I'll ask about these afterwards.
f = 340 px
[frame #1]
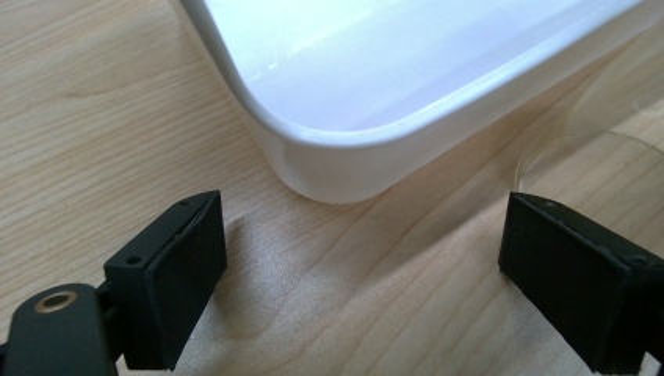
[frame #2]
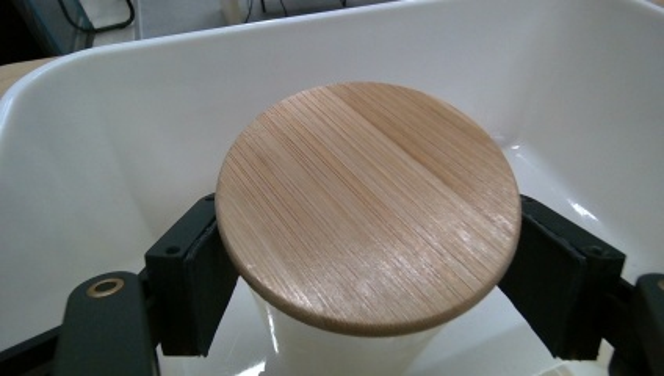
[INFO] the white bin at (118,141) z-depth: 5 inches
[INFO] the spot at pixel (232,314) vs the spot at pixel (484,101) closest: The spot at pixel (232,314)
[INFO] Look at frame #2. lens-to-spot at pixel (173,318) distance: 3 inches
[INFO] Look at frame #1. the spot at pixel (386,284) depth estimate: 4 inches
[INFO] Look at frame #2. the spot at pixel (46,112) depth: 4 inches
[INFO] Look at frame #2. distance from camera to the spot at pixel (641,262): 7 inches
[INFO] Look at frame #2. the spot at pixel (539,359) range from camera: 6 inches
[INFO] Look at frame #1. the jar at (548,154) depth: 5 inches
